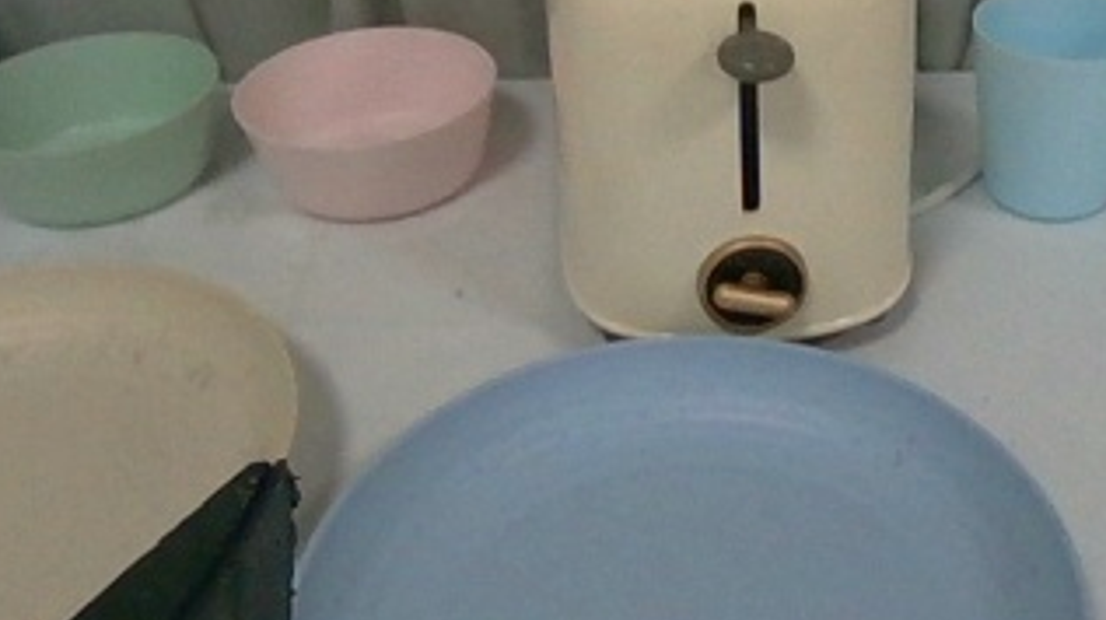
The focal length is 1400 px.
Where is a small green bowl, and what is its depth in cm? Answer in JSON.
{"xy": [89, 166], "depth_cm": 60.0}
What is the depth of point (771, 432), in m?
0.476
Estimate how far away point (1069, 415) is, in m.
0.498
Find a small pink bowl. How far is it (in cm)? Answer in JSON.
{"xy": [362, 155], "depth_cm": 58.9}
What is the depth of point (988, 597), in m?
0.411
